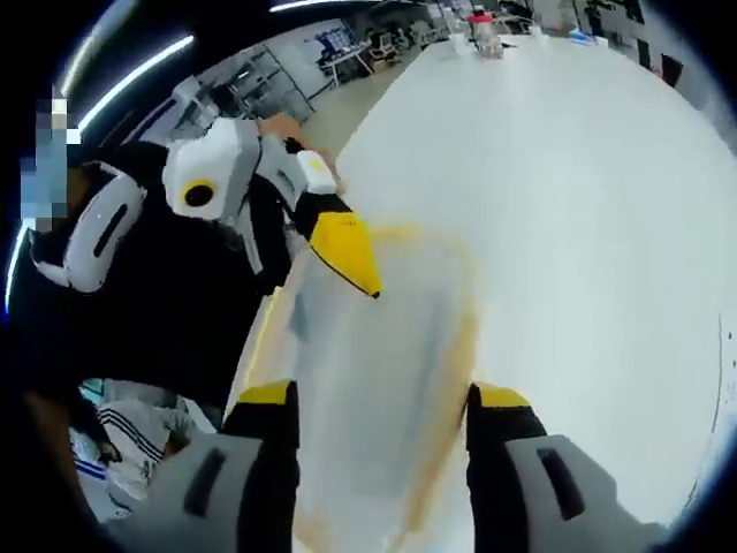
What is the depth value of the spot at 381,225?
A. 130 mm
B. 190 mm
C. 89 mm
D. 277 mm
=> D
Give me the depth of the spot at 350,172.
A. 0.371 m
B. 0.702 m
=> A
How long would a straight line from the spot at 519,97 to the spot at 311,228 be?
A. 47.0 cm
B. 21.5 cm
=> A
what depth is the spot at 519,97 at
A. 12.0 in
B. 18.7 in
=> A
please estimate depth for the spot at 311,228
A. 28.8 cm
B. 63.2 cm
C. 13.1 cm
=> C
